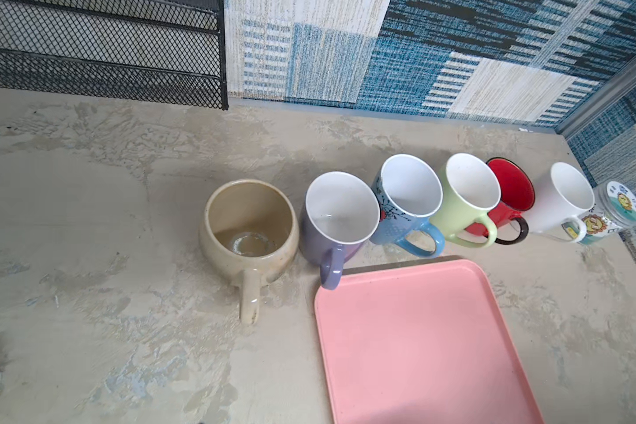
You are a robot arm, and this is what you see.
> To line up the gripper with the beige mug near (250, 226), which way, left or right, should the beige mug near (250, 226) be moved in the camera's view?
right
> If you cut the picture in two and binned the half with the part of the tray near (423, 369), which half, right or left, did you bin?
right
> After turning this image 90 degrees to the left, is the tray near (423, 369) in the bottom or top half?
top
